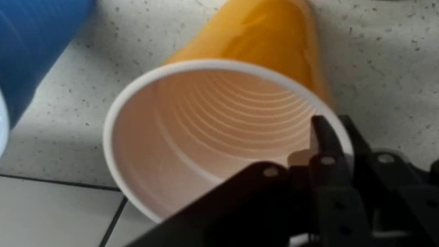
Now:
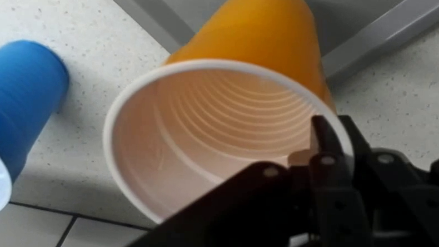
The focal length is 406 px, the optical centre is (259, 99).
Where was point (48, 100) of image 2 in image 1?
[65, 7]
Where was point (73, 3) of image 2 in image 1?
out of view
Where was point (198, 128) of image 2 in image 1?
moved
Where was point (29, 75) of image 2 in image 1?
out of view
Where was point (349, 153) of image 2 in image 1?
on the gripper
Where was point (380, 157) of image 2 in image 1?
on the gripper
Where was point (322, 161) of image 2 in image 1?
on the gripper
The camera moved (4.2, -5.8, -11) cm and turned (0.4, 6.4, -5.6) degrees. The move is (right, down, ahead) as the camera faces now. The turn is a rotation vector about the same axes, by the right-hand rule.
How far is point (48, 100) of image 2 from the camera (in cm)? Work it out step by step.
Same point in image 1: (65, 7)
Lens distortion: small
Corrected for the turn = (65, 7) rotated by (-0.4, -6.4, 5.6) degrees = (17, -17)
Shift in y = -17 - 100 = -117 px
Pixels from centre = -17 - 99 = -116 px
Depth = (focal length * move down - pixels from centre * move ahead) / shift = (406 * (-5.8) - (-116) * (-11)) / (-117) = (-2354.8 - 1276) / (-117) = -3630.8 / (-117) = 31.0 cm
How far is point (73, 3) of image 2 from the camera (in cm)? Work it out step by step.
Same point in image 1: out of view, so can't triangulate
Depth ≈ 30.4 cm
